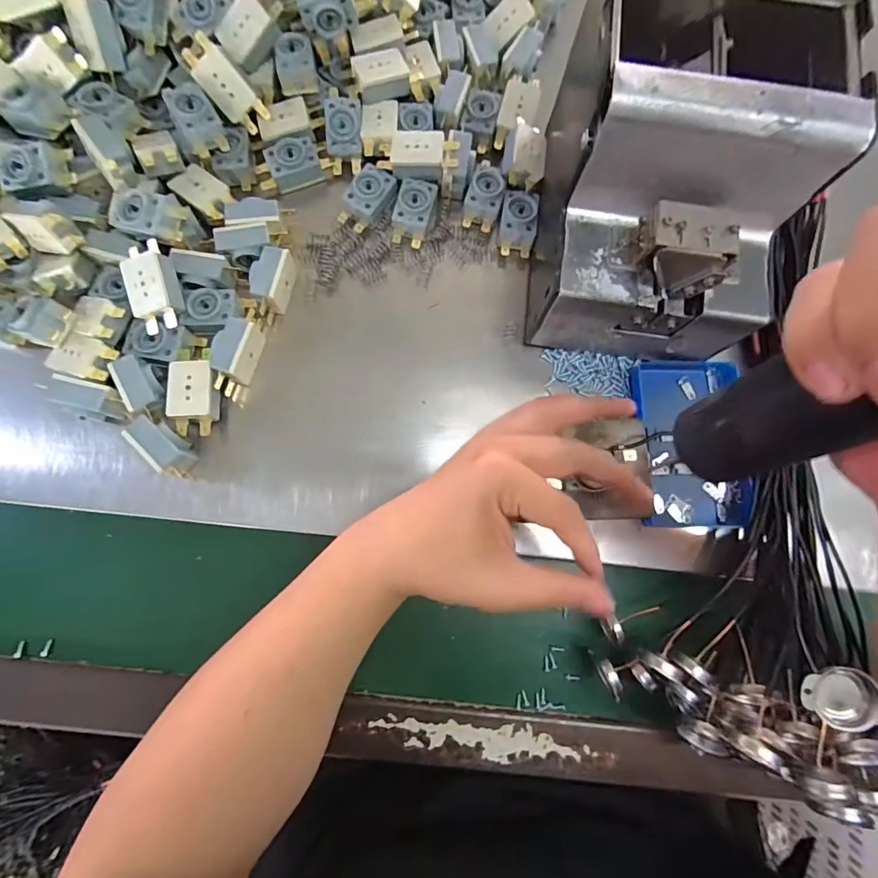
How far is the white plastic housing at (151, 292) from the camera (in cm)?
30.0
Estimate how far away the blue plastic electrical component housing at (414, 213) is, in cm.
33.7
